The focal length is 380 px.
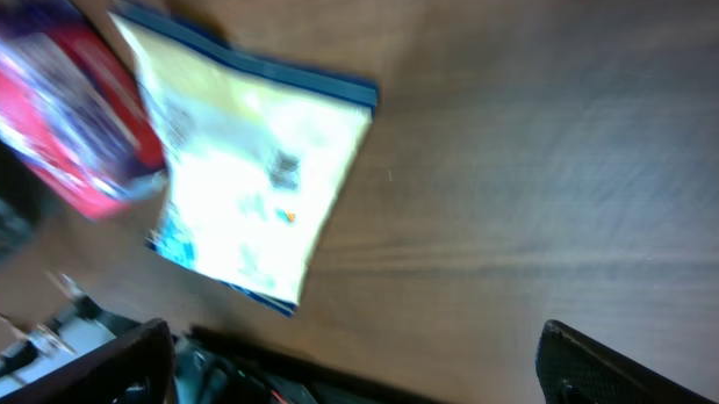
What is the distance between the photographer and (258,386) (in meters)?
0.456

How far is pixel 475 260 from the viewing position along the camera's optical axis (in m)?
0.216

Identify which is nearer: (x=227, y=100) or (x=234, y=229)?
(x=227, y=100)

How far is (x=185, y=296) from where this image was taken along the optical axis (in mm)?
489

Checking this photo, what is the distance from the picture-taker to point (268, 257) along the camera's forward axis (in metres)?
0.269

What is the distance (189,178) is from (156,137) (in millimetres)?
66

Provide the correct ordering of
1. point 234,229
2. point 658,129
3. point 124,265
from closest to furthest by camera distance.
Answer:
point 658,129 < point 234,229 < point 124,265

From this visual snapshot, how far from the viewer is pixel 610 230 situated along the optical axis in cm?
16.8

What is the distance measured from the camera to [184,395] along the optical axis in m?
0.454

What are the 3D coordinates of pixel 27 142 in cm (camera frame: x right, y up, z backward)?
(-21.5, 3.9, -23.8)

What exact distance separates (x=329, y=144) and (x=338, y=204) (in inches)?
2.41

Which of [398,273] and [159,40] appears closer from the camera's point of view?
[159,40]

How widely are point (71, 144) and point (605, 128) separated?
0.285 meters

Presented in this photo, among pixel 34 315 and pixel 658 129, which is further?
pixel 34 315

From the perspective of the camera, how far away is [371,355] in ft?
1.148

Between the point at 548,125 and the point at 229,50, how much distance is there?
15.7cm

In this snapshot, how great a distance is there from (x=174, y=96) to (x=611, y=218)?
0.210 m

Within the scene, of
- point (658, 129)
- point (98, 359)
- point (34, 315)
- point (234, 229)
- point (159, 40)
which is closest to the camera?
point (98, 359)

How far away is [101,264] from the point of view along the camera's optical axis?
0.578 meters

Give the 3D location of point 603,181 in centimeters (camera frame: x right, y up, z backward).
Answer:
(10.1, 0.8, -15.7)

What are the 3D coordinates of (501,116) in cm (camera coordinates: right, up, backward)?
(5.9, 3.6, -15.9)

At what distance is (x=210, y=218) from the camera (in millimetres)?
238

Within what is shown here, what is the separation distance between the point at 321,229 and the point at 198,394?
324mm
